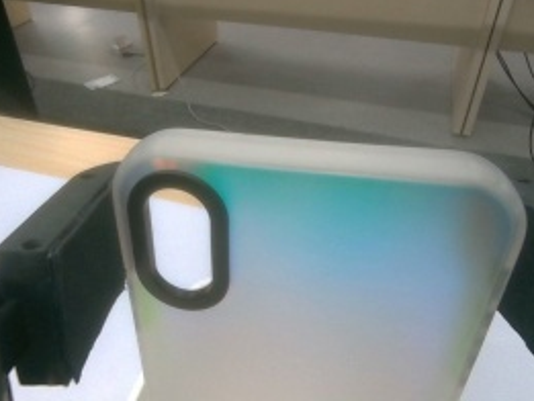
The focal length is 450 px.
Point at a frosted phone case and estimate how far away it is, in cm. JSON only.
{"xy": [369, 234], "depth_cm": 7.3}
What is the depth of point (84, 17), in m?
2.554
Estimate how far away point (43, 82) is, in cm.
193.6
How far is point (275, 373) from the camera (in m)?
0.091
